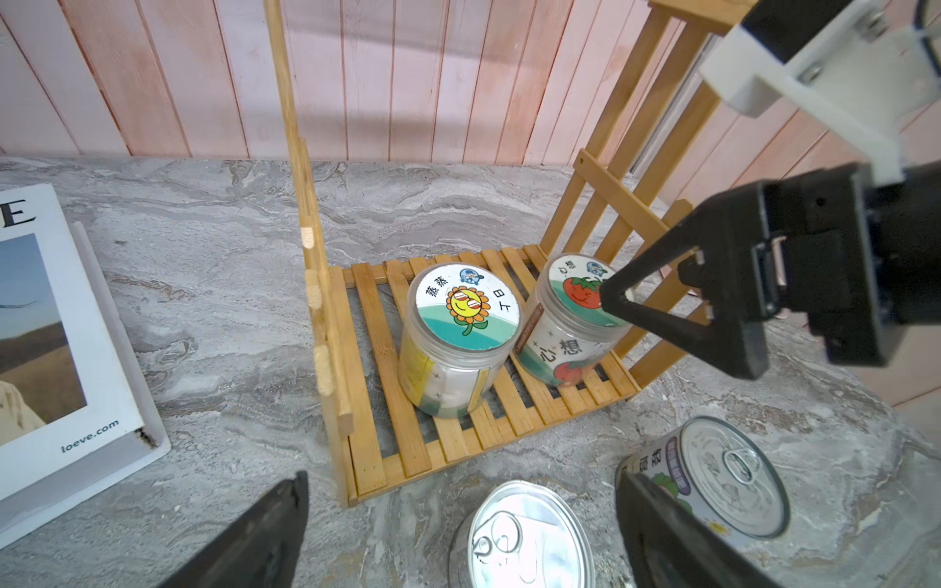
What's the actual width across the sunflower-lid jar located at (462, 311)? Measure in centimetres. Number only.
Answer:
7.3
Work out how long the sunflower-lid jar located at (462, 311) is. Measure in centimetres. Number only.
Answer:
11.1
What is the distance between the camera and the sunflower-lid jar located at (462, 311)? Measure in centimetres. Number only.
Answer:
22.2
